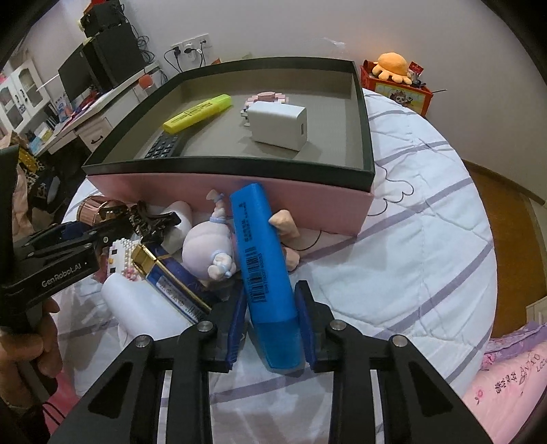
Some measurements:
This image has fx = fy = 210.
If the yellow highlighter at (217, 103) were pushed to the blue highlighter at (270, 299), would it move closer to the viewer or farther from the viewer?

Closer.

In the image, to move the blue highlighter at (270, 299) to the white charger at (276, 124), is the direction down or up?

Up.

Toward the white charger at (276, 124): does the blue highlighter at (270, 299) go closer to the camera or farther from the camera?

Farther.

